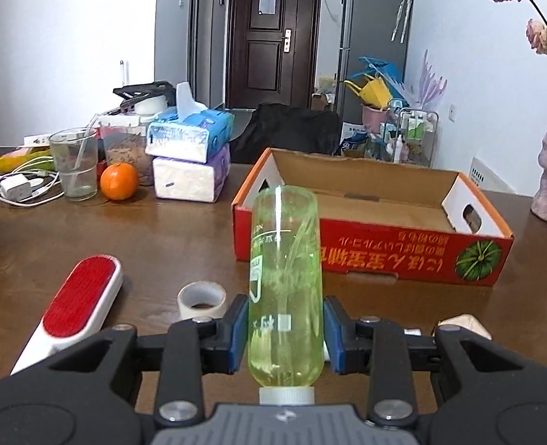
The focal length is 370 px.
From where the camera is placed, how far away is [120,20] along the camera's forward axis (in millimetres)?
2377

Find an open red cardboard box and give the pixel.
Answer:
(368,219)

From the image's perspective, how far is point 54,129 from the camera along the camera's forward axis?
2.84 m

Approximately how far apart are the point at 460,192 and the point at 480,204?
7.7 centimetres

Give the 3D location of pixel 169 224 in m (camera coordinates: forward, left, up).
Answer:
(0.503, 0.146, -0.003)

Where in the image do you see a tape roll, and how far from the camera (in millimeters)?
(203, 298), 345 millimeters

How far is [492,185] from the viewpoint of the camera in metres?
1.31

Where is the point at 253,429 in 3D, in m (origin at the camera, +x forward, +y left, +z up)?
(0.056, 0.004, -0.035)

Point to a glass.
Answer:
[75, 169]

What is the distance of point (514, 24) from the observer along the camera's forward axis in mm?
1076

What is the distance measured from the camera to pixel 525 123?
1073mm

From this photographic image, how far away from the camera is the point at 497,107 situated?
1281 mm

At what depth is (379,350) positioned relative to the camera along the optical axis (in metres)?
0.09

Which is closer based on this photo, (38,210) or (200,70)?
(38,210)

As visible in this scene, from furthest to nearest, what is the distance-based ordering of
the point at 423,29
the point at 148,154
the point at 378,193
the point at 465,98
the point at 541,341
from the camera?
the point at 423,29 → the point at 465,98 → the point at 378,193 → the point at 148,154 → the point at 541,341

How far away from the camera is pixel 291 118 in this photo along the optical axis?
183.6cm

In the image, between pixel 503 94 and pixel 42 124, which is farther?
pixel 42 124

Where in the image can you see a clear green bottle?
(284,279)

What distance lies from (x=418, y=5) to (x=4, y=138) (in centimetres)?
401.7

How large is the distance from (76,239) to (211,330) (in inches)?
16.83

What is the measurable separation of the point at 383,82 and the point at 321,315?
2743mm

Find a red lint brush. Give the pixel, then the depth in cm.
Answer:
[78,307], 29.9 cm
